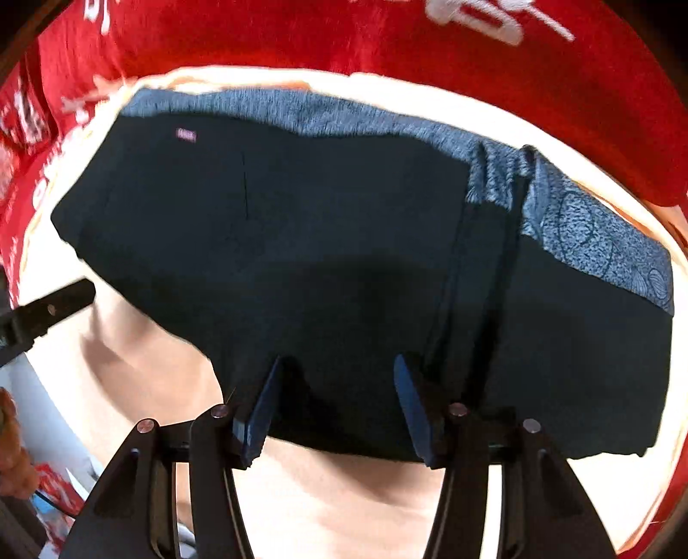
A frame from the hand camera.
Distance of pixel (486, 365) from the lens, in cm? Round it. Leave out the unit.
10

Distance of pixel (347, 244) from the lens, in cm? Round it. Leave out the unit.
13

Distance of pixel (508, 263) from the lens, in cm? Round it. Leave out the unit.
11

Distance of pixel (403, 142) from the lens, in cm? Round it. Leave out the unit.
14

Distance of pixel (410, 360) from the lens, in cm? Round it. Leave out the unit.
10

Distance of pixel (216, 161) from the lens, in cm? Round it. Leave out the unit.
16

